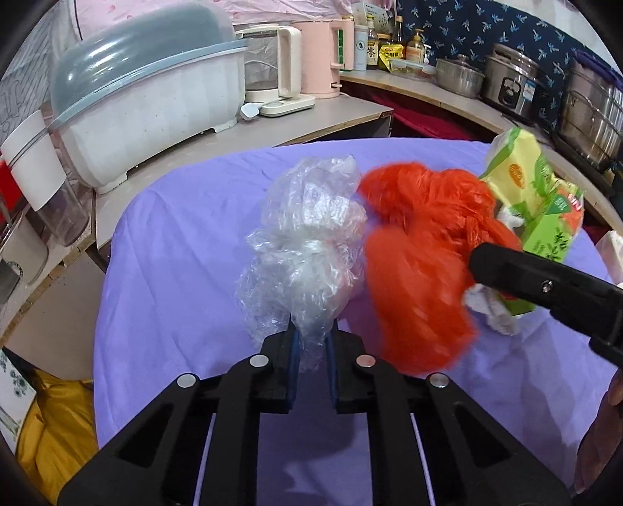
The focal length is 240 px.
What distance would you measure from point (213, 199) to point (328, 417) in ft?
0.668

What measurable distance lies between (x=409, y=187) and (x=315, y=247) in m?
0.079

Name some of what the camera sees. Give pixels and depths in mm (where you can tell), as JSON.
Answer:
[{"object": "covered white dish rack", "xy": [156, 90], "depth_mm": 249}, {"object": "orange plastic bag", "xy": [421, 249], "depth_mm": 100}, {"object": "cream kettle", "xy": [280, 74], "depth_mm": 408}, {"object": "crumpled clear plastic bag", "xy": [308, 241]}, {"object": "purple tablecloth", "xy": [175, 273], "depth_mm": 160}, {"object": "pink kettle", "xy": [323, 58], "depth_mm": 474}]

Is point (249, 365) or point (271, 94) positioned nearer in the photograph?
point (249, 365)

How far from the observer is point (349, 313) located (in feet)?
0.441

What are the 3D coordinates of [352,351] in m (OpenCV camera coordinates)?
(0.015, 0.037, 0.084)

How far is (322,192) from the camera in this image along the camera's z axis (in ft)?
0.374

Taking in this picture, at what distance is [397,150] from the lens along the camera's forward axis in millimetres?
285

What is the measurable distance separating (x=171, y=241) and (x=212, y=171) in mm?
106

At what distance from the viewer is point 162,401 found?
0.051 m

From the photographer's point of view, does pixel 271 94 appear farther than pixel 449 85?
No

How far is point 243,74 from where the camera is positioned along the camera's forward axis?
1.177ft

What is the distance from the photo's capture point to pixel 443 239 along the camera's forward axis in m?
0.108

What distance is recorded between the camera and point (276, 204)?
0.118 m

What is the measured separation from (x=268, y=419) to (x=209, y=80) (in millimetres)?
464

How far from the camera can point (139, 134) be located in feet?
0.928

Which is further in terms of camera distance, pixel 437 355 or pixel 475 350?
pixel 475 350

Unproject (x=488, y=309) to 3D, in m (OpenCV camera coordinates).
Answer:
(0.125, 0.040, 0.134)
